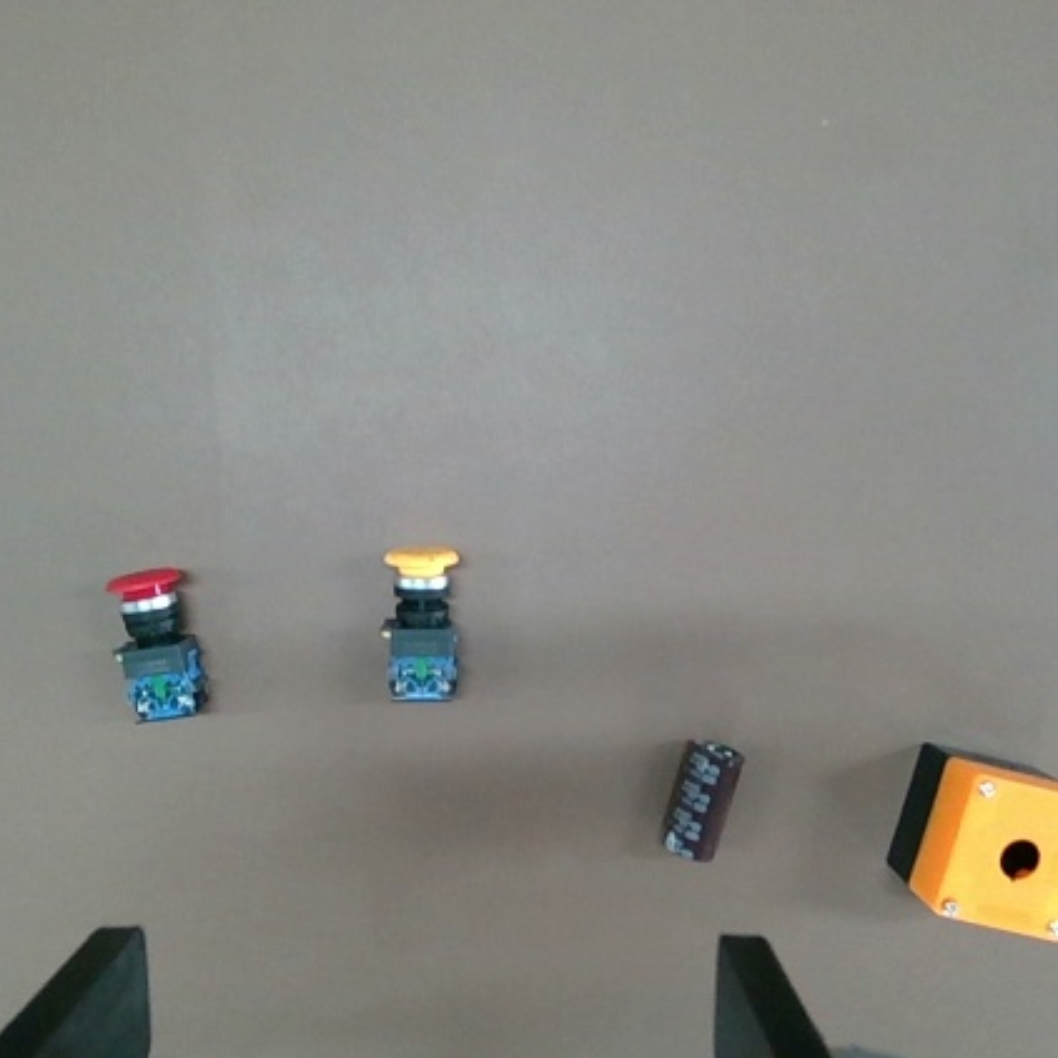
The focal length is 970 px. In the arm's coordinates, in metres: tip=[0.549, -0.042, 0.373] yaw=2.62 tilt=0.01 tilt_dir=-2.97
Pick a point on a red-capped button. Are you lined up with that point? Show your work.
Red-capped button: at (151, 582)
Spot straight below the gripper: (474, 639)
Error right in the image: about -0.165 m
Error up in the image: about 0.037 m
Image right, in the arm's axes = (cos(yaw), sin(yaw)) = (cos(2.62), sin(2.62)) = (-0.867, 0.498)
Image up, in the arm's axes = (-sin(yaw), cos(yaw)) = (-0.498, -0.867)
Move = error right * image right + error up * image up = -0.165 * (-0.867, 0.498) + 0.037 * (-0.498, -0.867) = (0.125, -0.114) m
Target = tip + move = (0.549, -0.042) + (0.125, -0.114) = (0.674, -0.156) m
Distance to move = sqrt(0.125^2 + (-0.114)^2) = 0.169 m
Lined up (within 0.02 m)? 0.169 >= 0.02, so no
